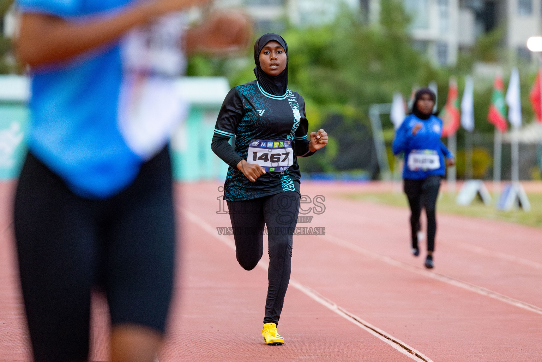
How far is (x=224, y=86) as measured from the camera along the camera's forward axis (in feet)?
119

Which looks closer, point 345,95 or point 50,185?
point 50,185

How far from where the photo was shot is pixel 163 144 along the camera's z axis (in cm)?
213

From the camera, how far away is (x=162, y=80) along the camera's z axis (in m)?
2.14

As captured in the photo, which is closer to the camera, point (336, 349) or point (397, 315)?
point (336, 349)

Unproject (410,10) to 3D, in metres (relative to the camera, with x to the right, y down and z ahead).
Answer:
(9.67, -11.82, 51.41)

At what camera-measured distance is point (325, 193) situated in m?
27.2

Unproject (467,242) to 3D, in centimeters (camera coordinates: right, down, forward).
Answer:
(332, 103, 1251)

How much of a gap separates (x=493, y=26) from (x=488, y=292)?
2261 inches

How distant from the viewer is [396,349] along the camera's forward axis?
5.11 meters

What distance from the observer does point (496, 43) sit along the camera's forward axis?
173ft

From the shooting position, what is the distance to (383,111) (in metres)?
42.4

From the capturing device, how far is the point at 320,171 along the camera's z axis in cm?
3712

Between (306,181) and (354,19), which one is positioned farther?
(354,19)

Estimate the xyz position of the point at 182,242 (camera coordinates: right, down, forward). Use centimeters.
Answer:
(-26, 18, 221)

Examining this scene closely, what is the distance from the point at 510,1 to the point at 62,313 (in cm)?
6160

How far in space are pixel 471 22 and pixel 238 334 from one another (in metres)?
59.5

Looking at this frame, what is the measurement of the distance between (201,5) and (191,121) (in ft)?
108

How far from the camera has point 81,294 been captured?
207cm

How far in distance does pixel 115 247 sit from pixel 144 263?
0.09 m

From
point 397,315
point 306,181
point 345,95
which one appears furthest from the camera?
point 345,95

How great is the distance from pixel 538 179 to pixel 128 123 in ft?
134

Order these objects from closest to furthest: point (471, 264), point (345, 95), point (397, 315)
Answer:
point (397, 315) → point (471, 264) → point (345, 95)
